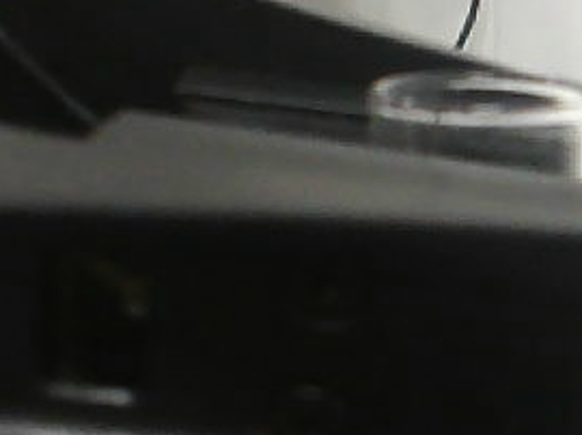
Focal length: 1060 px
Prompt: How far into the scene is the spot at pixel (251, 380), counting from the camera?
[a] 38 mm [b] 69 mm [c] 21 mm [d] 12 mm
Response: b

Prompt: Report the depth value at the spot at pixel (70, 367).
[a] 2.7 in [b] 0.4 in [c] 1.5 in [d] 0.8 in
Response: a

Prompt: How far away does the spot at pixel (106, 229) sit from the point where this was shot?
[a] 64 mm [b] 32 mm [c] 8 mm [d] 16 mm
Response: a

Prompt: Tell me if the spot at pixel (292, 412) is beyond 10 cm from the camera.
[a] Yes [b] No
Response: b

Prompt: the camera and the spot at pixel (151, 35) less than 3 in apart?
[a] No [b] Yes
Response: a

